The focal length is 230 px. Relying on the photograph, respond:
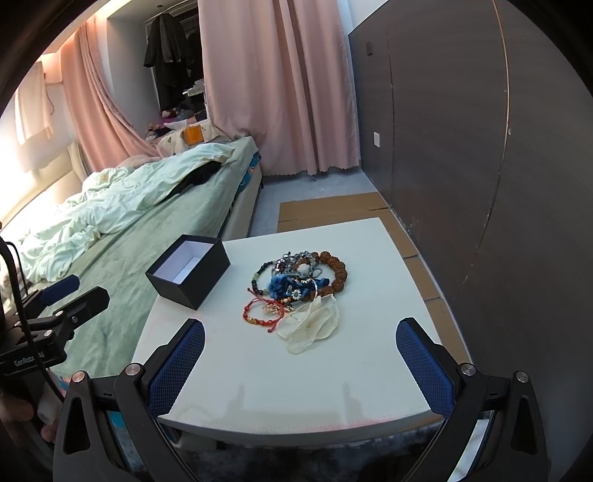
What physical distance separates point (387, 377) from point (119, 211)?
94.3 cm

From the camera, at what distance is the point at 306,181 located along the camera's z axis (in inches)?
67.88

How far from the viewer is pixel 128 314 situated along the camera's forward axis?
331 millimetres

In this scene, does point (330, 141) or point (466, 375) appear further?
point (330, 141)

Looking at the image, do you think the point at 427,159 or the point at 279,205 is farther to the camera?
the point at 279,205

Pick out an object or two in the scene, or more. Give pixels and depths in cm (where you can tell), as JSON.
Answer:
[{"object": "brown bead bracelet", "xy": [335, 271]}, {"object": "pale sheer pouch", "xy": [315, 326], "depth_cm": 26.9}, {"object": "red cord bracelet", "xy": [261, 313]}]

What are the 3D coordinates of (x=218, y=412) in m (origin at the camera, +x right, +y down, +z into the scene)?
(-0.091, 0.176, 0.199)

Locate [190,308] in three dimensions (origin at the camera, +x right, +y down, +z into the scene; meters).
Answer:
(-0.174, 0.085, 0.328)

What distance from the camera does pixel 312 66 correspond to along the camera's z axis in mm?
1146

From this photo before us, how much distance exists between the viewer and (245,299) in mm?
331

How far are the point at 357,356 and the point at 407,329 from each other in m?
0.164

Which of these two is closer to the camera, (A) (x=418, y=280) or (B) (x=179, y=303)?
(B) (x=179, y=303)

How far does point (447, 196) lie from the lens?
2.119 feet

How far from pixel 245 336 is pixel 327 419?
0.151 m

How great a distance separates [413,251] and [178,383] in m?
1.051

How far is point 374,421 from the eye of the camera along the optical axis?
0.560ft

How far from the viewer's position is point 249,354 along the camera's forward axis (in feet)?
0.849

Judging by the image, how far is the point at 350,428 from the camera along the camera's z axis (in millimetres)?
171
